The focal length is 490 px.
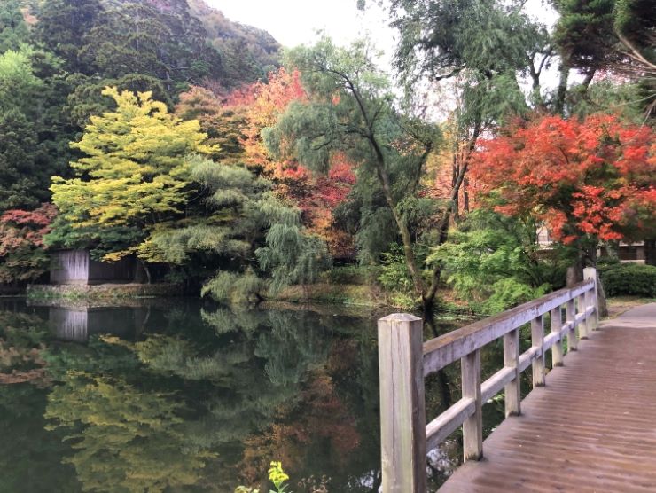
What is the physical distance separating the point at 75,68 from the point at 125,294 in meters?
15.7

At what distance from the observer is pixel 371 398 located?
7.16 m

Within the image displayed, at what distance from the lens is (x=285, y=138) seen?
15.6 metres

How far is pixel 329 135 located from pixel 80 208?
43.3ft

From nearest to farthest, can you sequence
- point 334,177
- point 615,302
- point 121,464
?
point 121,464 < point 615,302 < point 334,177

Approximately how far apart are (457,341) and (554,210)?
6959mm

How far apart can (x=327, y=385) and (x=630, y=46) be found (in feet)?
25.2

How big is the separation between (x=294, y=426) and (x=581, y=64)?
29.8 ft

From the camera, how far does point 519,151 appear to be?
30.1ft

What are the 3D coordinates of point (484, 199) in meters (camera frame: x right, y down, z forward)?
(3.25, -0.97, 10.28)

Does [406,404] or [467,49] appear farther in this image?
[467,49]

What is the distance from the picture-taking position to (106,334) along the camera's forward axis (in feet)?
43.3

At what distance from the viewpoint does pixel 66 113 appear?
86.7ft

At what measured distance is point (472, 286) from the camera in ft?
39.8

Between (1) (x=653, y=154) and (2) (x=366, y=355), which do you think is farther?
(2) (x=366, y=355)

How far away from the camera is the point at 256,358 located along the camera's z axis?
32.9 ft

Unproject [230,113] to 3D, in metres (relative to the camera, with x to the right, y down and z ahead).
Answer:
(-5.00, -6.77, 25.27)

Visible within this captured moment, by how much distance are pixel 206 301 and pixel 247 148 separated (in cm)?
715

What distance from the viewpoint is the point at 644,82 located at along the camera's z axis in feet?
33.1

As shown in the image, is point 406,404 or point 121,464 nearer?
point 406,404

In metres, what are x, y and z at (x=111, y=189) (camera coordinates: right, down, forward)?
(-9.58, -2.53, 21.86)

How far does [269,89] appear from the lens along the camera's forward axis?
83.0 ft

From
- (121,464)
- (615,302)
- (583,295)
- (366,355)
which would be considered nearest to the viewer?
(121,464)
